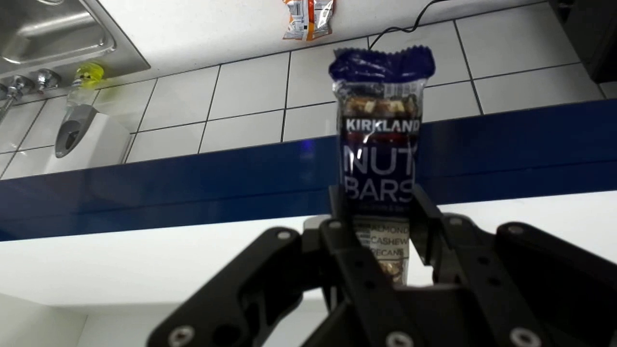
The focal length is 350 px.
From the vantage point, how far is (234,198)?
28.7 cm

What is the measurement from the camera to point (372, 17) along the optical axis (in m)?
0.84

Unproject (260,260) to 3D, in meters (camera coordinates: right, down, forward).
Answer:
(-0.015, 0.027, 0.105)

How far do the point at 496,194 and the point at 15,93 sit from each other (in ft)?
4.35

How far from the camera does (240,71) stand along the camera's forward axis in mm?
937

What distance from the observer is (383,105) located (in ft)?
0.45

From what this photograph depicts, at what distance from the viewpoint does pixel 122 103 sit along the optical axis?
99.8cm

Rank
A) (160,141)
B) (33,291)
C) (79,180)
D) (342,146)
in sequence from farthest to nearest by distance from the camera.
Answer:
1. (160,141)
2. (33,291)
3. (79,180)
4. (342,146)

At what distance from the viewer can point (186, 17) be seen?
0.85 m

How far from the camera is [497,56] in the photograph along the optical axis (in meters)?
0.74

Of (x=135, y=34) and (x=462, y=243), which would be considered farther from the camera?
(x=135, y=34)

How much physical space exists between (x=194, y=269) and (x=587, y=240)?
36.1 centimetres

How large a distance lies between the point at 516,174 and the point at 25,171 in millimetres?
1158

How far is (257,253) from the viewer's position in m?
0.11

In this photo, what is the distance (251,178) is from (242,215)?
0.113ft

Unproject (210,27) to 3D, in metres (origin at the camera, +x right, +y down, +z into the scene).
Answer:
(-0.253, -0.355, 0.877)

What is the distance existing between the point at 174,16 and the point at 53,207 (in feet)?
2.19

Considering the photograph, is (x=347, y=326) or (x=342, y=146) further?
(x=342, y=146)

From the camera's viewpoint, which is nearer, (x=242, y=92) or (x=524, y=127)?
(x=524, y=127)

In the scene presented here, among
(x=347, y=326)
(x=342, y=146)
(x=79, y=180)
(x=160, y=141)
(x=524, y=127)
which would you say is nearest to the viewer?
(x=347, y=326)

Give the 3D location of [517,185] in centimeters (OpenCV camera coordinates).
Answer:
(13.7, 1.1, 23.3)

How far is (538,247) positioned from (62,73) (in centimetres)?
124.3

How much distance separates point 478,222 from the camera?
0.835 feet
